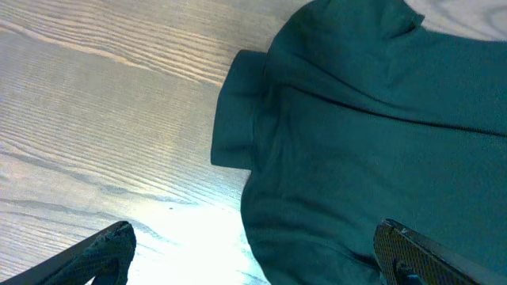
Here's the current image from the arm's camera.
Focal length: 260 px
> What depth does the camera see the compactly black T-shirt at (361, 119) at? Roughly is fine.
Roughly 16 inches.
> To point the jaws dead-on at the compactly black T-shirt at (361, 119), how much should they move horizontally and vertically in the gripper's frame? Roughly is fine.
7 inches right, then 3 inches down.
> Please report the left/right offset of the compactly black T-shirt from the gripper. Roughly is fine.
7 inches right.
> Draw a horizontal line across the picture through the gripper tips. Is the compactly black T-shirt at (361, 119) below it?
No.
